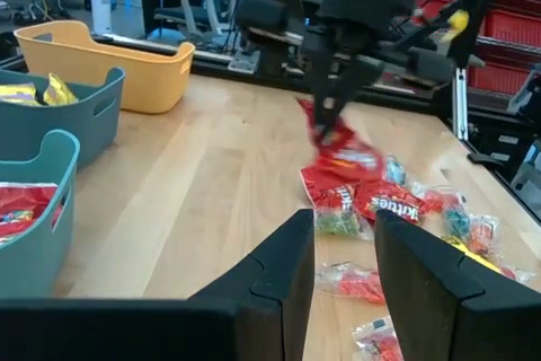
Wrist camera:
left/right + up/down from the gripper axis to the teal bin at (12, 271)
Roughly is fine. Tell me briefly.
About 17 cm to the left and 6 cm down.
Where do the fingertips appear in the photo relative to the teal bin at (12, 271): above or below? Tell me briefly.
The fingertips appear above the teal bin at (12, 271) in the photo.
